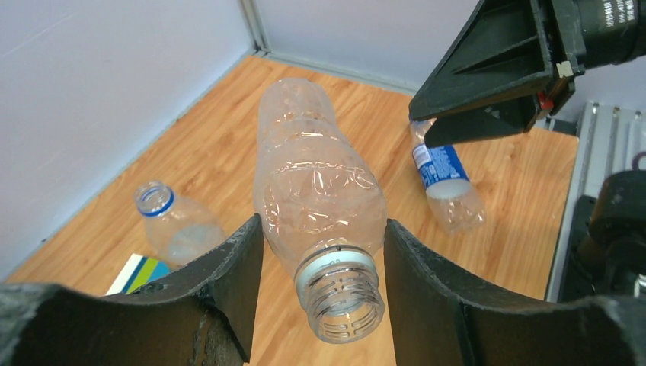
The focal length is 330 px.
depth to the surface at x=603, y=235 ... 13.0 inches.
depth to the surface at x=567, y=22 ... 7.4 inches.
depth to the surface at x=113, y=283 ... 19.1 inches.
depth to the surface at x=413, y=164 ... 21.3 inches.
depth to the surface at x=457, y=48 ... 8.1 inches.
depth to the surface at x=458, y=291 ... 2.9 inches.
